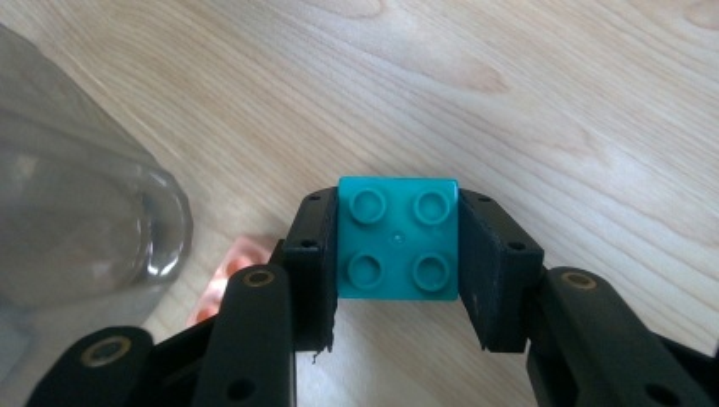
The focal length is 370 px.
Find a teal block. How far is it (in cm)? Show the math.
Pixel: (397, 224)
Opposite edges: (397, 178), (397, 299)
Span in pixels = 299 - 178 = 121 px
Physical span ≈ 3.1 cm
Depth = focal length · physical span / span in pixels = 370 · 3.1 / 121 = 9.5 cm
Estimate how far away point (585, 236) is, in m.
0.12
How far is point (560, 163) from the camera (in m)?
0.12
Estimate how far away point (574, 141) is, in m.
0.12
